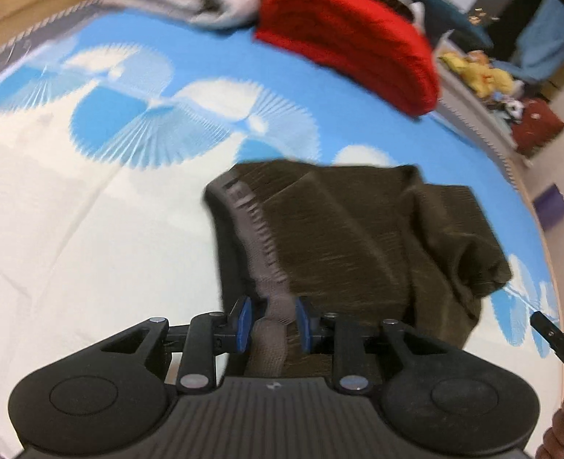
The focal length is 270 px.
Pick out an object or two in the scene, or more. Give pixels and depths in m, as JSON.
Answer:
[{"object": "waistband", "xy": [262, 241], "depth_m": 0.315}, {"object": "pants", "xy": [357, 241], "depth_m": 0.358}, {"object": "bed", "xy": [101, 230], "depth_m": 0.250}]

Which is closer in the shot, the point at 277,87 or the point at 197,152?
the point at 197,152

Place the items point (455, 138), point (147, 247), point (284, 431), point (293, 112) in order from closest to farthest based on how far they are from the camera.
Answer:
1. point (284, 431)
2. point (147, 247)
3. point (293, 112)
4. point (455, 138)

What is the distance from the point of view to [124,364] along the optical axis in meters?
0.06

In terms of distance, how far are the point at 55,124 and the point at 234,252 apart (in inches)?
12.89

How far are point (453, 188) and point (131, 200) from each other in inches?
23.04

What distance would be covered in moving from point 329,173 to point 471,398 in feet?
1.26

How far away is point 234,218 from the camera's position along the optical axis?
318mm

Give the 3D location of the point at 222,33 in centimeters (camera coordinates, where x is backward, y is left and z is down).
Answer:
(-52.5, 13.9, -47.2)

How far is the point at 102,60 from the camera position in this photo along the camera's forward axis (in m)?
0.35

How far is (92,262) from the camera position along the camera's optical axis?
23.3cm

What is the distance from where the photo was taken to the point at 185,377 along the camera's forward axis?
0.200 feet

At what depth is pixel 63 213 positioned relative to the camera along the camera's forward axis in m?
0.24

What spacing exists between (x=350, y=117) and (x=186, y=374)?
576mm

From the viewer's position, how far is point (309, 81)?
545 millimetres

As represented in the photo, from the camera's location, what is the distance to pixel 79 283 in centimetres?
21.8

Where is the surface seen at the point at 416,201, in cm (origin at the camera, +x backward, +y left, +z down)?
(-43.9, -23.7, -5.1)

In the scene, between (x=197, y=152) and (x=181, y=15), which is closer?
(x=197, y=152)
